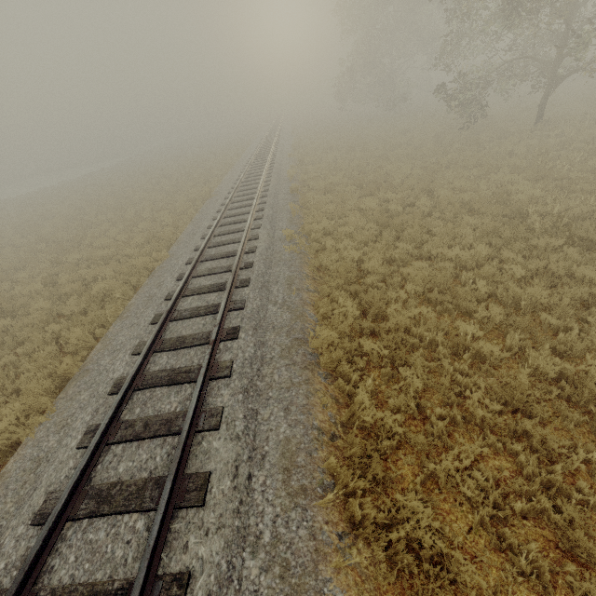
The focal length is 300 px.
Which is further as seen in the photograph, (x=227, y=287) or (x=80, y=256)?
(x=80, y=256)

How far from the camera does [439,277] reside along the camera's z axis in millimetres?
7477

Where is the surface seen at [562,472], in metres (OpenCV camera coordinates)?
(3.65, 2.41, 4.12)

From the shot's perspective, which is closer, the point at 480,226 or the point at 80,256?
the point at 480,226

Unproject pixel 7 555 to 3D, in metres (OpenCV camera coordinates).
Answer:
(-3.79, 3.37, 3.90)

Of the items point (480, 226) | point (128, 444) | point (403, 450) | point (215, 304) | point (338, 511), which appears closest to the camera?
point (338, 511)

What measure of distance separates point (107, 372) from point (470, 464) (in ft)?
23.8

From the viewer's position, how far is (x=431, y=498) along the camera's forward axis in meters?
3.97

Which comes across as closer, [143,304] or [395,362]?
[395,362]

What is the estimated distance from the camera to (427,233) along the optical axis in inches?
405

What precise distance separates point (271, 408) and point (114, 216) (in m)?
20.2

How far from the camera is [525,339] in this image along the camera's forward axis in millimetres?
5762

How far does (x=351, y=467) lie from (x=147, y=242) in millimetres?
14104

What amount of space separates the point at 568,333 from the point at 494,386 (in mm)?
1967

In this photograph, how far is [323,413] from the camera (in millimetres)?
5098

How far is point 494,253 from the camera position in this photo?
27.1 feet

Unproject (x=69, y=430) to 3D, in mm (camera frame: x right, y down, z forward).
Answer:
(-4276, 2482, 5574)

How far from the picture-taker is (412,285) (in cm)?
764

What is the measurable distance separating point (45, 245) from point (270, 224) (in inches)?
537

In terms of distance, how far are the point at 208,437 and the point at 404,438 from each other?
3071 millimetres

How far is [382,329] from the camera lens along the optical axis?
6.72 metres

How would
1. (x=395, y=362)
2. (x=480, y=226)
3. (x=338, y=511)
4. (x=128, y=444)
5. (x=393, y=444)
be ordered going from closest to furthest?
(x=338, y=511) < (x=393, y=444) < (x=128, y=444) < (x=395, y=362) < (x=480, y=226)

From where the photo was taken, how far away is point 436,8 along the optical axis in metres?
28.7
